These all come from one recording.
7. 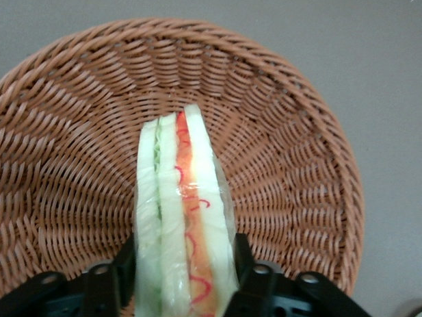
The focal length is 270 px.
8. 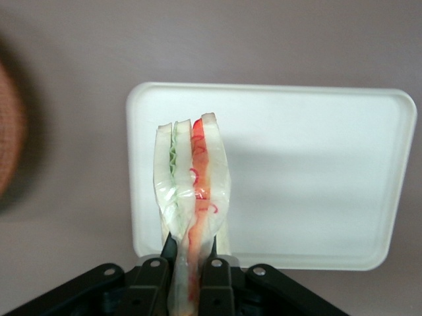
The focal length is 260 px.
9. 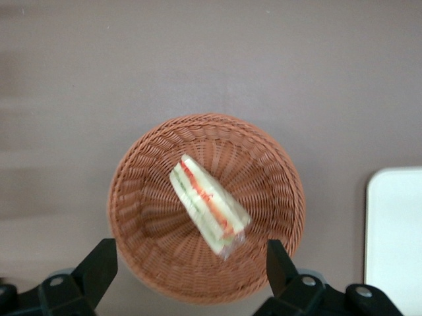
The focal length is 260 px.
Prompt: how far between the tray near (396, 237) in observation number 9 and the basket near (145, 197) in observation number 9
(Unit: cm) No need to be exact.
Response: 43 centimeters

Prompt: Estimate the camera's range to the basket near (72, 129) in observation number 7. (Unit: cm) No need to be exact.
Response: 21 centimeters

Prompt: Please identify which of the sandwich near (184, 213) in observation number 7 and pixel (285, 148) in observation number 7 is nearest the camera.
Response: The sandwich near (184, 213) in observation number 7

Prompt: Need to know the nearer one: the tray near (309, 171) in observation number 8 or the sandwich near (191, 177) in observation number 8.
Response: The sandwich

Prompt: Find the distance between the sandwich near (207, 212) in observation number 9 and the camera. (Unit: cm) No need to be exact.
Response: 33 centimeters

